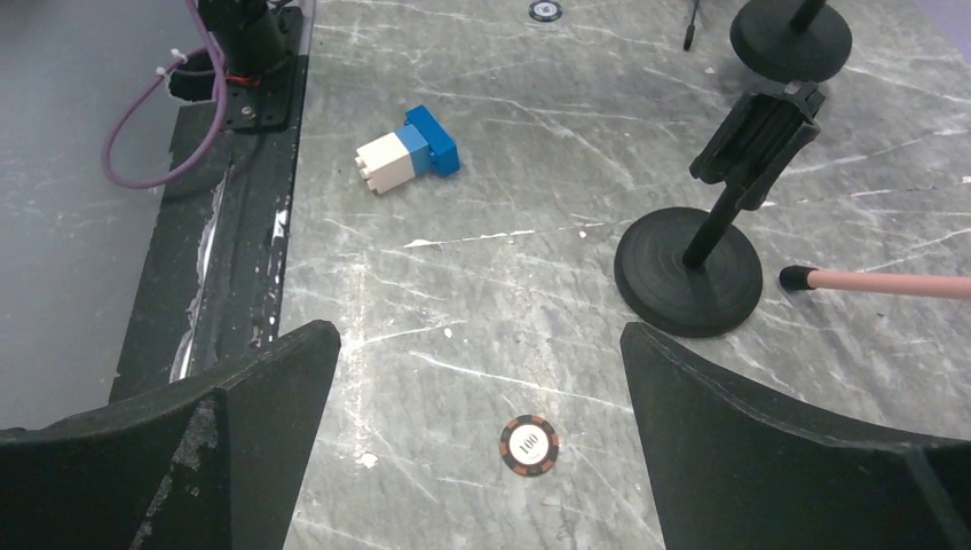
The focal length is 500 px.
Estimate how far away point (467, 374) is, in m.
0.37
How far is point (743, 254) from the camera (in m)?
0.39
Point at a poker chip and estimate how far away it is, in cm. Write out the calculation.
Location: (527, 440)
Edge pixels: (529, 415), (529, 476)
Size in pixels = 476 − 415 = 61 px
Physical size ≈ 4.0 cm
Depth = focal length × physical size ÷ size in pixels = 500 × 4.0 ÷ 61 = 32.8 cm
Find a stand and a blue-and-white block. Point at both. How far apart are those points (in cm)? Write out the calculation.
Stand: pixel (790, 33), depth ≈ 45.7 cm
Blue-and-white block: pixel (412, 151), depth ≈ 44.0 cm
Offset in the image plane ≈ 36.6 cm
Depth offset = 45.7 − 44.0 = 1.7 cm
Straight-line distance = √(offset in the image plane² + depth offset²) = √(36.6² + 1.7²) = 36.6 cm
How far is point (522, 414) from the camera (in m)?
0.35
